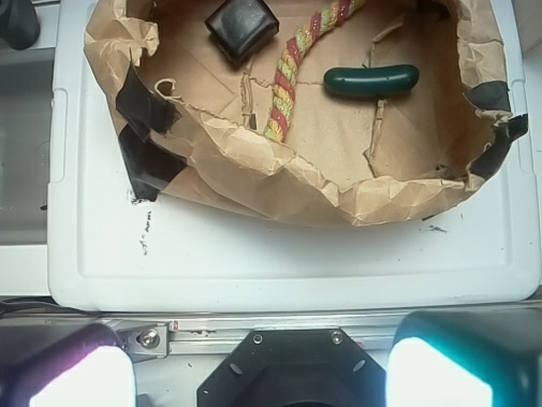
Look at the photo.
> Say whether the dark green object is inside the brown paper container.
Yes, it is.
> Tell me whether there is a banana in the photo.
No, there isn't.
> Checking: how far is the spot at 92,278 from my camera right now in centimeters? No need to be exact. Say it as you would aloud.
twenty-eight centimetres
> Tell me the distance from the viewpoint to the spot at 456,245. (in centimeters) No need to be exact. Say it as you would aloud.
thirty centimetres
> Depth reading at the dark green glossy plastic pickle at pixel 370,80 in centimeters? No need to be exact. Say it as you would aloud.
twenty-nine centimetres
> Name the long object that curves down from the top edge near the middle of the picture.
It is a twisted rope in red, yellow and green.
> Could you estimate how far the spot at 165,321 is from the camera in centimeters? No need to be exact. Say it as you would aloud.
twenty-eight centimetres
